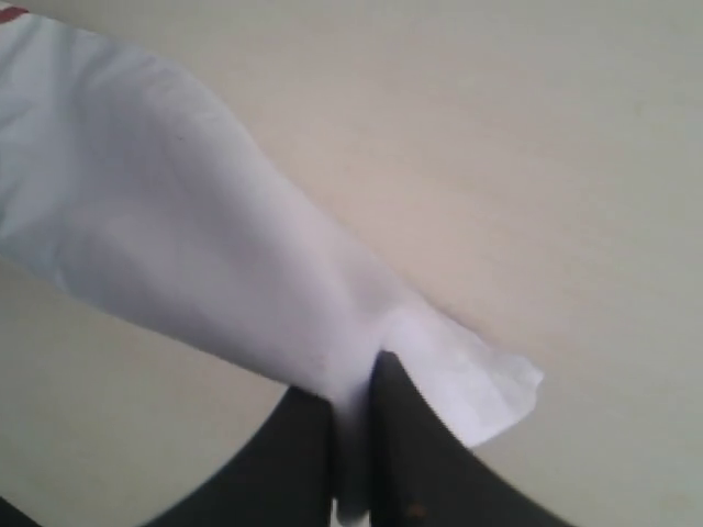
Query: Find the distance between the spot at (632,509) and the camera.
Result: Around 11.5 in.
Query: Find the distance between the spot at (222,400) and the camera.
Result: Around 14.9 in.
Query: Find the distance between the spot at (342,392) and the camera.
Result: Around 3.8 in.
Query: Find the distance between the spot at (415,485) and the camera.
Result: Around 2.7 in.
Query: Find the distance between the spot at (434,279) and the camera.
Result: Around 12.8 in.
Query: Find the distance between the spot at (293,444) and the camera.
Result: Around 3.1 in.
